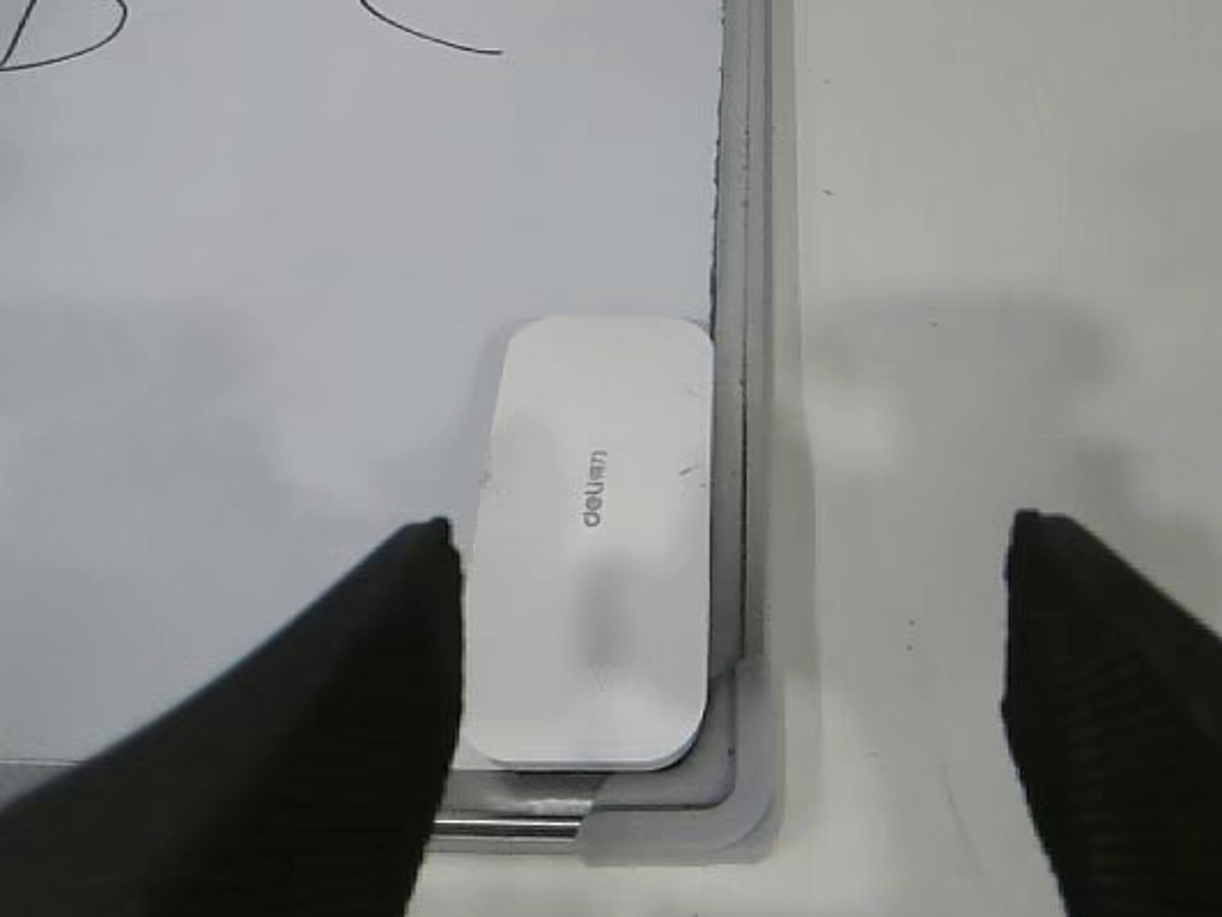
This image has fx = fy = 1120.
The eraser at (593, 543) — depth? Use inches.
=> about 11.5in
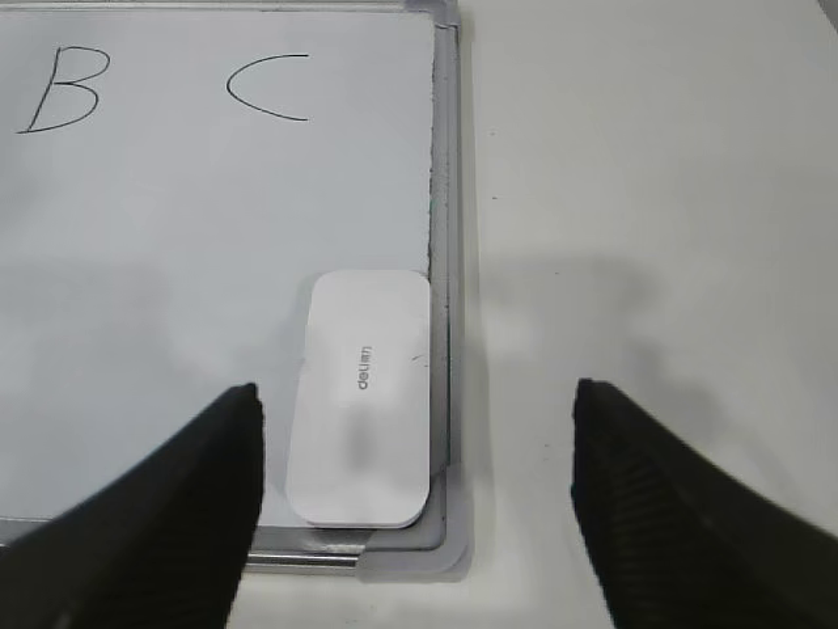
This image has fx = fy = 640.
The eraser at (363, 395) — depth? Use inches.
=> about 11.6in
